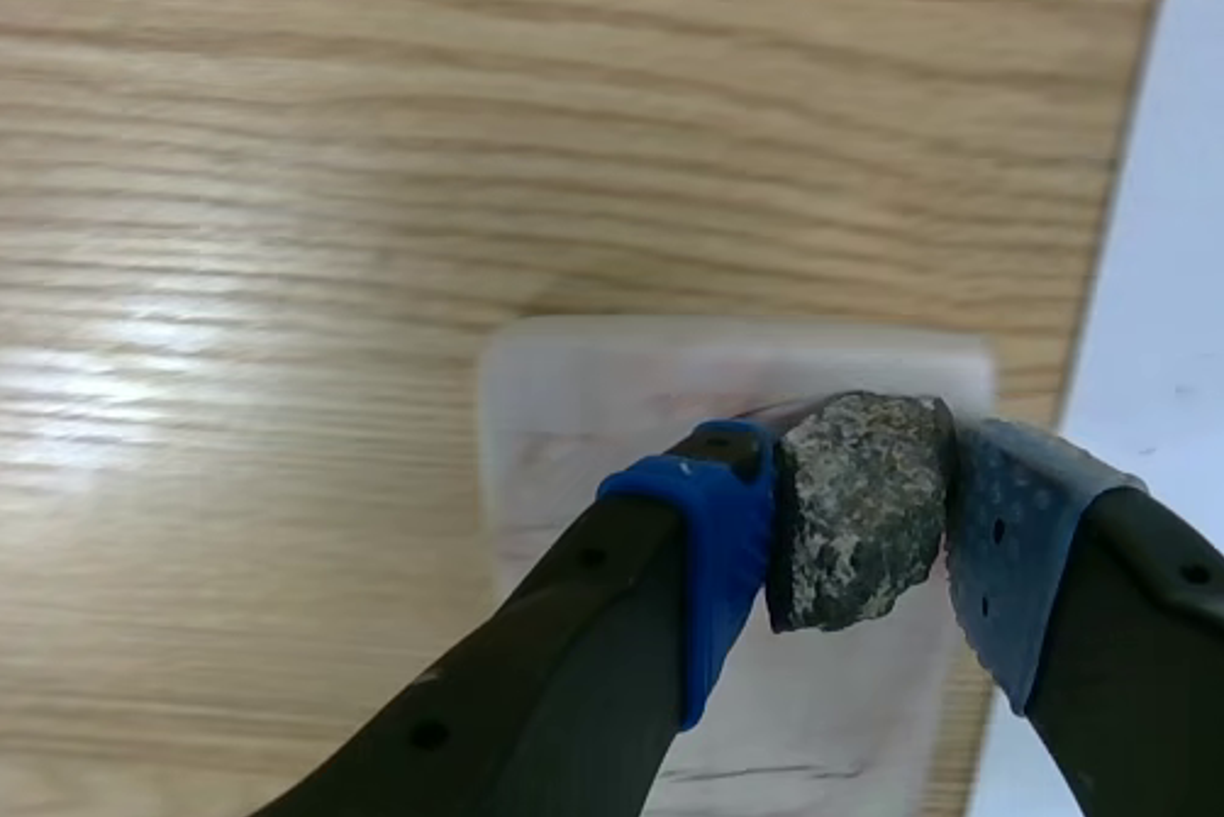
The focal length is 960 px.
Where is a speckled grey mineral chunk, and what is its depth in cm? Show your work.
Location: (869, 467)
Endpoints: (778, 508), (944, 522)
Apparent size = √((944 - 778)² + (522 - 508)²) = 167 px
Real size ≈ 2.2 cm
Distance from the camera = focal length × real size / apparent size = 960 × 2.2 / 167 = 12.6 cm
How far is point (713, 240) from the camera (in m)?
0.110
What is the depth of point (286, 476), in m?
0.129
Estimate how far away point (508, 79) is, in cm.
10.2
